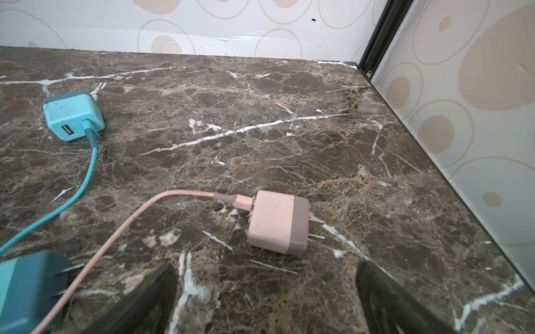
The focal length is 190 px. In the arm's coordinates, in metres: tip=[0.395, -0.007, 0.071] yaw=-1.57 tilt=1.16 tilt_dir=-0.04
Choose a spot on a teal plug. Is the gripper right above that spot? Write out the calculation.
Teal plug: at (67, 108)
Where the gripper would land: (258, 291)
Error right in the image ≈ -0.203 m
Error up in the image ≈ 0.146 m
Image right, in the arm's axes = (cos(yaw), sin(yaw)) = (cos(-1.57), sin(-1.57)) = (0.001, -1.000)
Image up, in the arm's axes = (-sin(yaw), cos(yaw)) = (1.000, 0.001)
Move = error right × image right + error up × image up = -0.203 × (0.001, -1.000) + 0.146 × (1.000, 0.001) = (0.146, 0.203) m
Target = tip + move = (0.395, -0.007) + (0.146, 0.203) = (0.541, 0.196) m
Length of the move = √(0.146² + 0.203²) = 0.250 m
Lined up (within 0.02 m)? 0.250 ≥ 0.02, so no
